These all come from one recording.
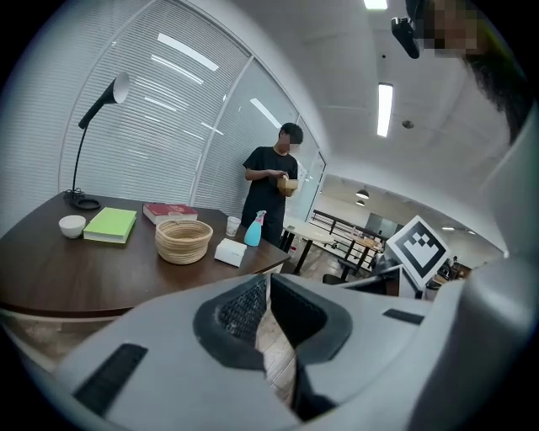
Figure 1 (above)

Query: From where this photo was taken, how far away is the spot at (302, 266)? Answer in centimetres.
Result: 211 cm
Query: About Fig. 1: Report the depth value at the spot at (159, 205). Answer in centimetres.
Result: 55 cm
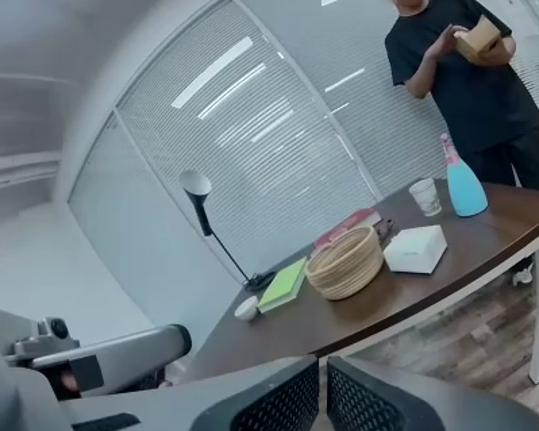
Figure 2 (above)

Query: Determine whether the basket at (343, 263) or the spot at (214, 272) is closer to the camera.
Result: the basket at (343, 263)
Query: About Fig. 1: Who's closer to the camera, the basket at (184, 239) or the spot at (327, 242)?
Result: the basket at (184, 239)
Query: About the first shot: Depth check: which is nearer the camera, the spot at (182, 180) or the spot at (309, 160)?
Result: the spot at (182, 180)
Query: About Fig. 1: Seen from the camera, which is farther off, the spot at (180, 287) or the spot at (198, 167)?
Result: the spot at (198, 167)
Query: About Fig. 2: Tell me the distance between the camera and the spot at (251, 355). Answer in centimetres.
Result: 43 cm
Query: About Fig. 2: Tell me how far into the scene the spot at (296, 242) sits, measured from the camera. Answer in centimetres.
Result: 116 cm
